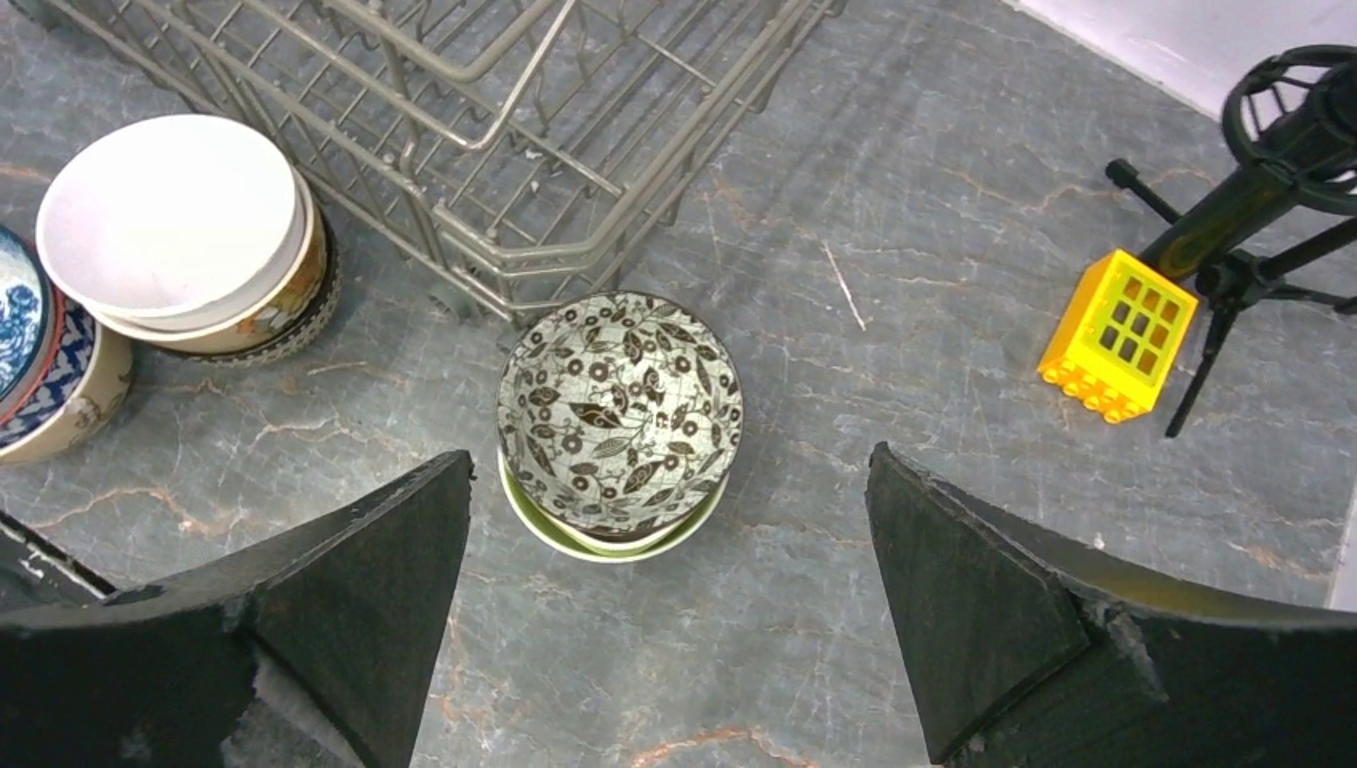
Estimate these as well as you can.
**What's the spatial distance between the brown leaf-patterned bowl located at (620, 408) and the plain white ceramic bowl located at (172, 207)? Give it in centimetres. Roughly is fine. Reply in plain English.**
Best guess: 23 cm.

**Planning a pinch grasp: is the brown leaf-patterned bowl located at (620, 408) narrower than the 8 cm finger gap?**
No

